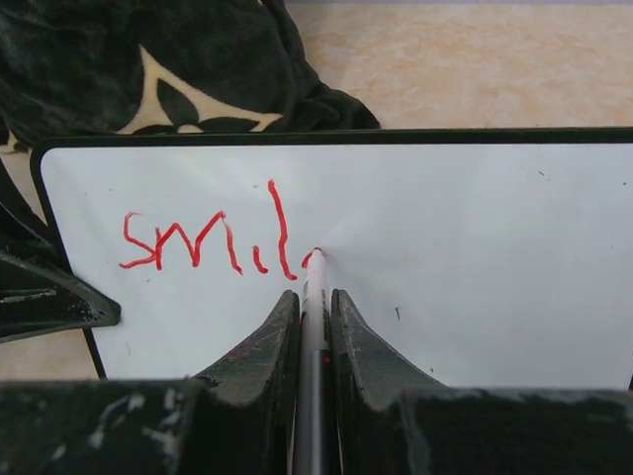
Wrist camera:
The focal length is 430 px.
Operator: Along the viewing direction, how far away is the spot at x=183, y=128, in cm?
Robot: 41.1 cm
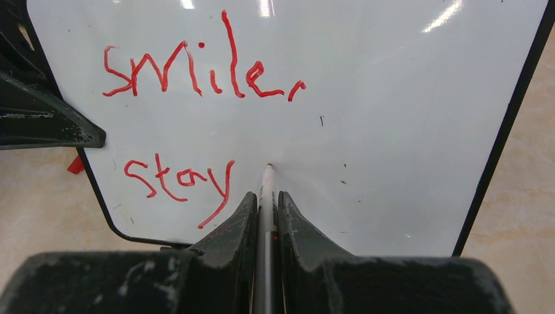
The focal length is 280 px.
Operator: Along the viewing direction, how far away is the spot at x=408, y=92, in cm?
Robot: 16.4 cm
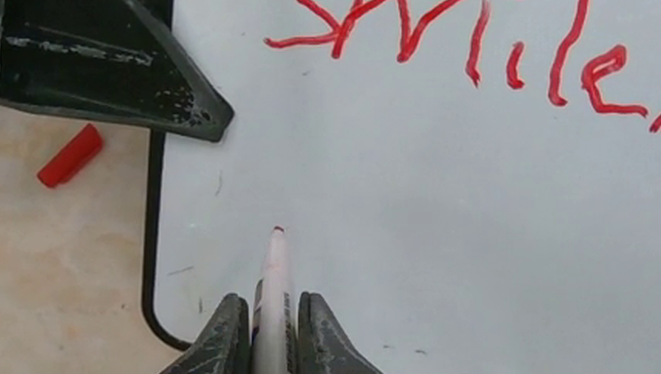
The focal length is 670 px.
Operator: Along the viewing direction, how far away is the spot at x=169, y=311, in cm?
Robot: 29.2 cm
